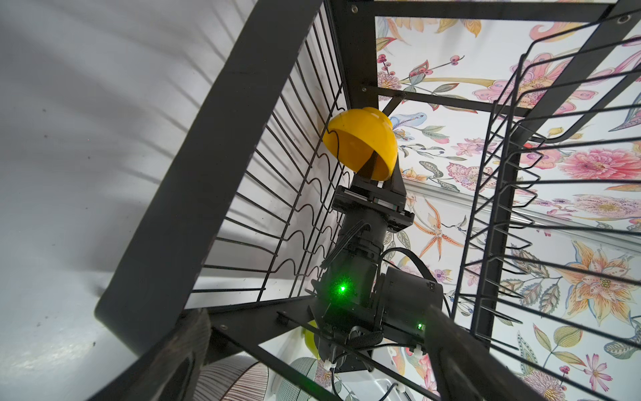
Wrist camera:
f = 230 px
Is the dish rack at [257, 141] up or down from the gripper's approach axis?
Up.

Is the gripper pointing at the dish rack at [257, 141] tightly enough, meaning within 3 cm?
No.

